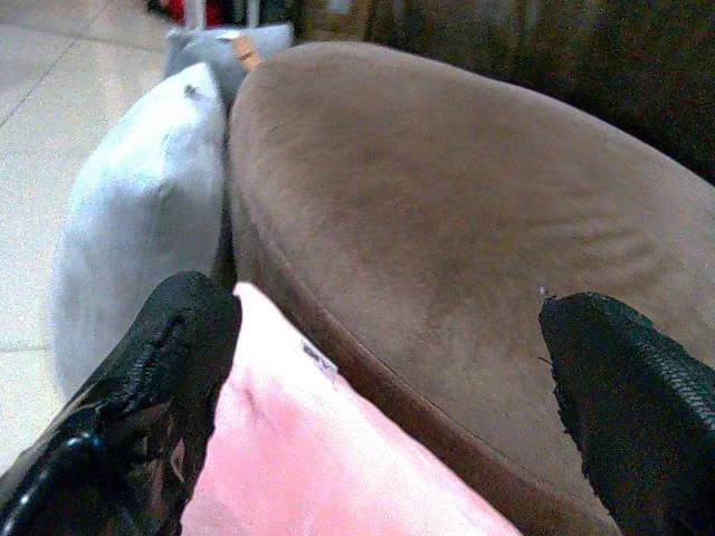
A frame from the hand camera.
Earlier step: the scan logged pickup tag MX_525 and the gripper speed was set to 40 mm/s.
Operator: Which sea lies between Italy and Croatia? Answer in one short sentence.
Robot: The Adriatic Sea lies between Italy and Croatia.
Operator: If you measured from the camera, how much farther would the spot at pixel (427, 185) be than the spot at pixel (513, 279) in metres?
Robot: Looks like 0.055 meters.
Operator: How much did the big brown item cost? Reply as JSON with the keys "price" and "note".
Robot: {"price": null, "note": "The photo doesn't show what it cost, so I can't tell."}
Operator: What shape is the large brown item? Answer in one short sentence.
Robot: It has a rounded, roughly oval shape.
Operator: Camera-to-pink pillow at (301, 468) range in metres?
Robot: About 0.212 meters from the camera.
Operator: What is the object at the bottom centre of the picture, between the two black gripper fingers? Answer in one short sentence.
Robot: It is a pink pillow.
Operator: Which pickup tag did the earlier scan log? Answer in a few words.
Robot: Pickup tag MX_525.
